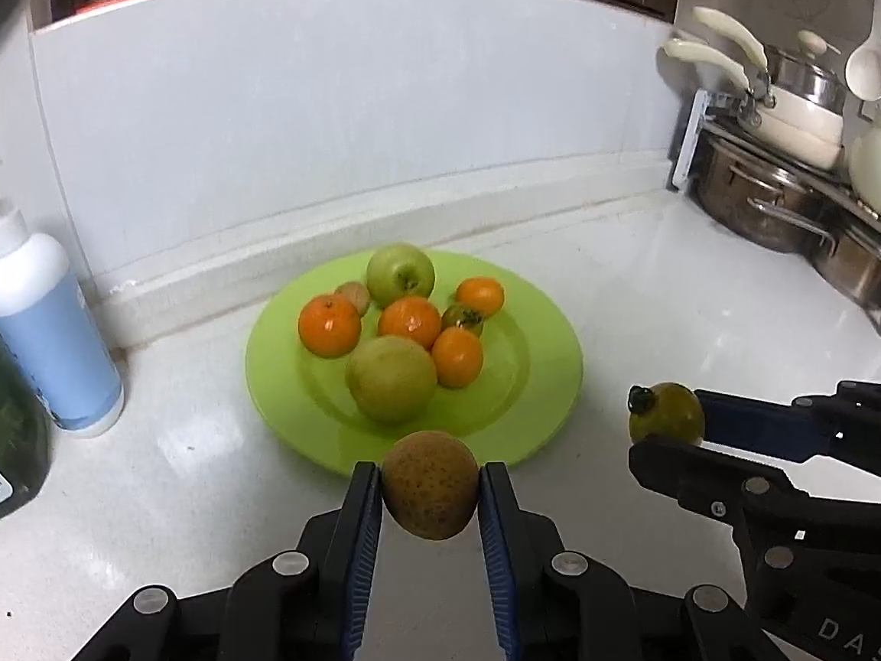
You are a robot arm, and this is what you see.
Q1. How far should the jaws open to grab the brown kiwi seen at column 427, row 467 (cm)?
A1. Roughly 2.3 centimetres.

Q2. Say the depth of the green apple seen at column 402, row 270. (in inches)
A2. 12.9 inches, roughly.

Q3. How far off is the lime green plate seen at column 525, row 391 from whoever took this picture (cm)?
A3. That's 29.5 centimetres.

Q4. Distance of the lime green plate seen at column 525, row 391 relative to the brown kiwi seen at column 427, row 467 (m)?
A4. ~0.192 metres

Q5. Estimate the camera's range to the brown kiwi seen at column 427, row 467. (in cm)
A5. I'd say 11.3 centimetres.

